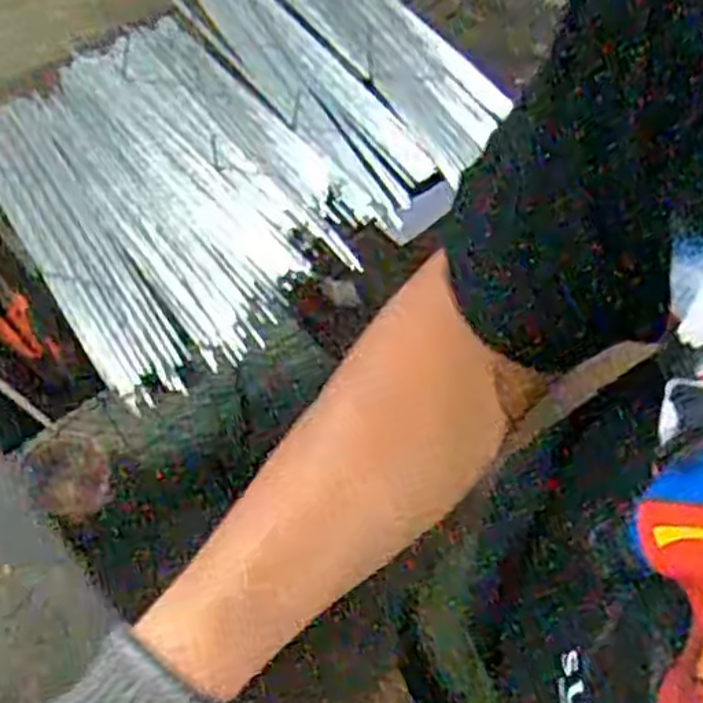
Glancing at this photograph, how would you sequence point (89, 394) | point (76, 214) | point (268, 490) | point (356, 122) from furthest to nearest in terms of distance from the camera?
point (356, 122)
point (76, 214)
point (89, 394)
point (268, 490)

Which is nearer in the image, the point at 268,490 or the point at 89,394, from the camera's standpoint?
the point at 268,490

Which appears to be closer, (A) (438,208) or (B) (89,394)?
(B) (89,394)

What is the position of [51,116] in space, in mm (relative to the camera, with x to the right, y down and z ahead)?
(-293, -229, 872)

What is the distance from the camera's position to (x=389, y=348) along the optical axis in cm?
41.8

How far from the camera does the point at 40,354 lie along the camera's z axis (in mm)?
762

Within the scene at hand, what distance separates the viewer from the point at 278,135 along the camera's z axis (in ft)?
2.872

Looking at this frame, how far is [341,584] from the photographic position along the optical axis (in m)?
0.415

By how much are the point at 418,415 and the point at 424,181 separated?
0.503m

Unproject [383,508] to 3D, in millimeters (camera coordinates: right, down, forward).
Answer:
(15, 74, 418)

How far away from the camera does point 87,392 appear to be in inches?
29.21

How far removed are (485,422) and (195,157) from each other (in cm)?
52.6

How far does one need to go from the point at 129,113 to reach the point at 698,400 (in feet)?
2.481

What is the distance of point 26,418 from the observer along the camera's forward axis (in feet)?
2.281

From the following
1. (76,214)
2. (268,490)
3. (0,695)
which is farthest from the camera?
(76,214)

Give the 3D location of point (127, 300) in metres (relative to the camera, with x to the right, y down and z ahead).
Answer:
(-0.198, -0.045, 0.783)

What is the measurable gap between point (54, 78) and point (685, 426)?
2.628ft

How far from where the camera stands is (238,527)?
0.410 metres

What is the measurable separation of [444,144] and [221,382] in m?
0.350

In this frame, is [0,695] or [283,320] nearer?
[0,695]

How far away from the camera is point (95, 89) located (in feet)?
2.943

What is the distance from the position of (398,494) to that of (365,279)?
0.404m

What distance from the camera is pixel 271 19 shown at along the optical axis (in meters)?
0.933
